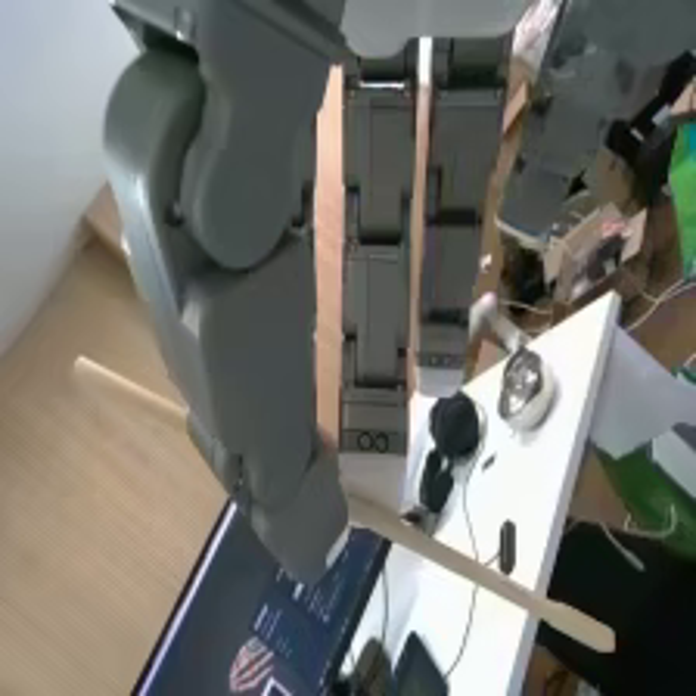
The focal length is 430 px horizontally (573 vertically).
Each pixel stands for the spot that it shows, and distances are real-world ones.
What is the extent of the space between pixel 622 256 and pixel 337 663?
1.812 m

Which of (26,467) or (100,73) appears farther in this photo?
(26,467)

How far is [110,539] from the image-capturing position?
7.646ft

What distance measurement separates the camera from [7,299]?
7.278 feet

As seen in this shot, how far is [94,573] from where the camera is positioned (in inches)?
89.88

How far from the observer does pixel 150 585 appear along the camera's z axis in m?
2.320

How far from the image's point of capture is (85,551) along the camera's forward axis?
7.527ft

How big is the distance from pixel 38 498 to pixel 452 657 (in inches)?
98.27

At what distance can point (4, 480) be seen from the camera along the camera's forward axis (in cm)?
228.2

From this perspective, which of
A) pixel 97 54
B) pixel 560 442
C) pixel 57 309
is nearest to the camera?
pixel 560 442

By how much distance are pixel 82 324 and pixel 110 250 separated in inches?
15.23

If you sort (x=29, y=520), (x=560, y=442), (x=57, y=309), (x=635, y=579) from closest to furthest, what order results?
(x=560, y=442) → (x=635, y=579) → (x=29, y=520) → (x=57, y=309)

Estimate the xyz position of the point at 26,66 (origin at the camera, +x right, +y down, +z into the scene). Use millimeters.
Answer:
(-1310, -846, 1700)

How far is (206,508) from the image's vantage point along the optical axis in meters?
2.455

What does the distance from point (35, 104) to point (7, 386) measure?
1249mm

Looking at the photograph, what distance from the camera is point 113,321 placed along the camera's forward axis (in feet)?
8.383

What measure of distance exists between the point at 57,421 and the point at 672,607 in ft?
9.108

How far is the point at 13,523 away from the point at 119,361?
0.813m

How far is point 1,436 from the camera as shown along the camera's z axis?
231.9 cm

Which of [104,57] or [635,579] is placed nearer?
[635,579]

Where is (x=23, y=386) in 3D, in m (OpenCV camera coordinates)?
(-1.863, 0.173, 2.387)

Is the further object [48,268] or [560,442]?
[48,268]

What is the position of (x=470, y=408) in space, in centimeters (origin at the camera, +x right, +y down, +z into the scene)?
(26.0, 10.4, 93.9)
